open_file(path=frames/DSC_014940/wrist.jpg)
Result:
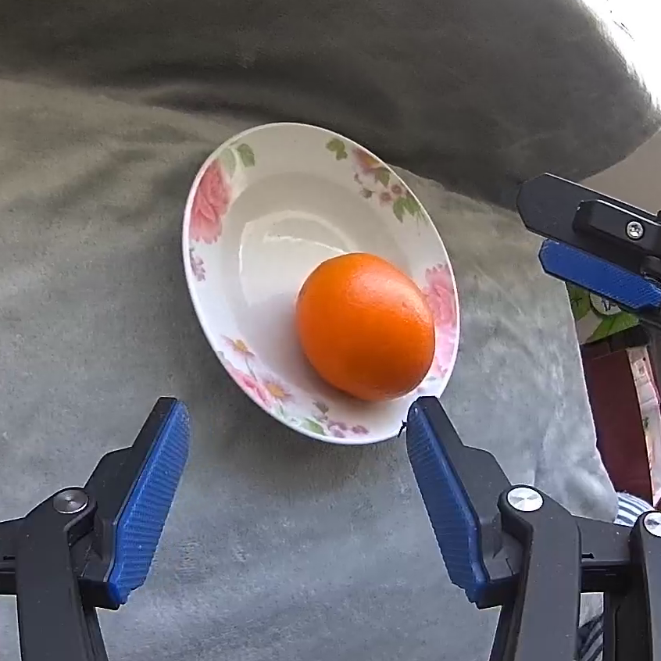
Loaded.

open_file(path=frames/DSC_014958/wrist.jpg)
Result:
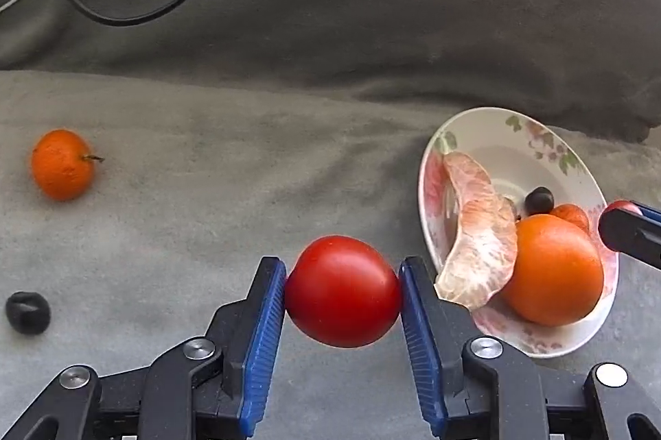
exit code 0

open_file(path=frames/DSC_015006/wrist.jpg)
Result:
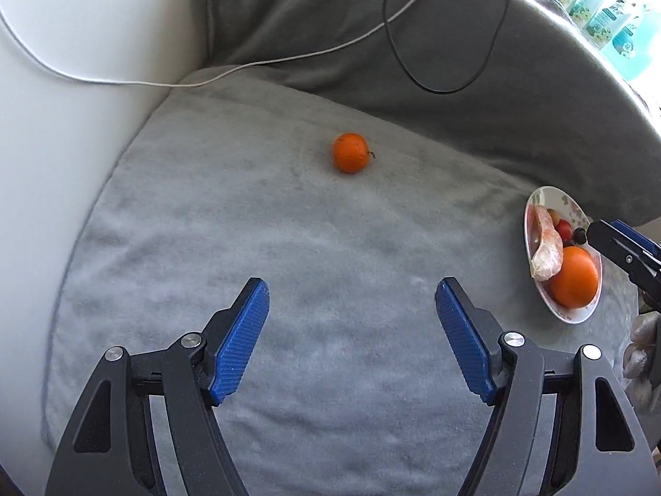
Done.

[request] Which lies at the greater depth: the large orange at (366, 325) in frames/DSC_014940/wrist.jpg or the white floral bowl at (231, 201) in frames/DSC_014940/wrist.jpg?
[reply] the white floral bowl
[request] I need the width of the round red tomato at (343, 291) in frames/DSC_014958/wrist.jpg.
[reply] 3.0cm
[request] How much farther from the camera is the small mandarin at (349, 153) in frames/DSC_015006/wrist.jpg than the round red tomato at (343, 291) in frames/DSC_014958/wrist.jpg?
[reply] 15.2cm
